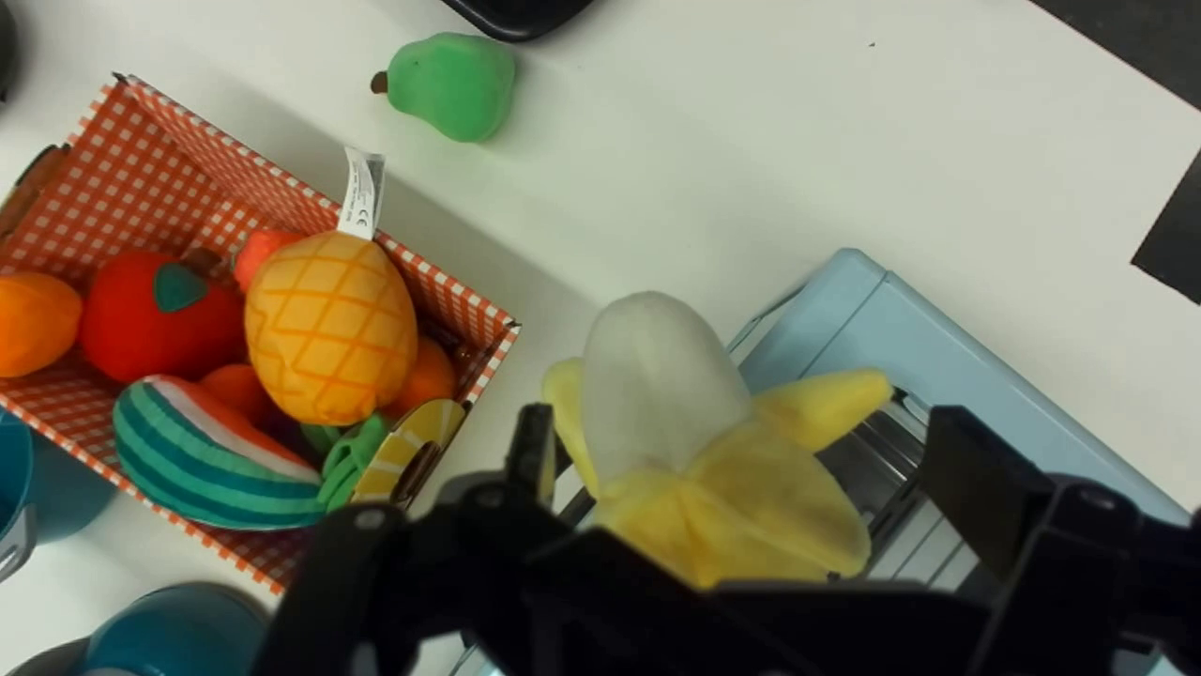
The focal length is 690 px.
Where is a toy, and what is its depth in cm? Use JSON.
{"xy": [39, 301], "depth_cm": 35.4}
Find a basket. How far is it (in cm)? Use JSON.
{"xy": [152, 184], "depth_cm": 41.4}
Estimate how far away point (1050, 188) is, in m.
0.442
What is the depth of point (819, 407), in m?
0.189
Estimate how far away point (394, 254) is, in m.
0.360
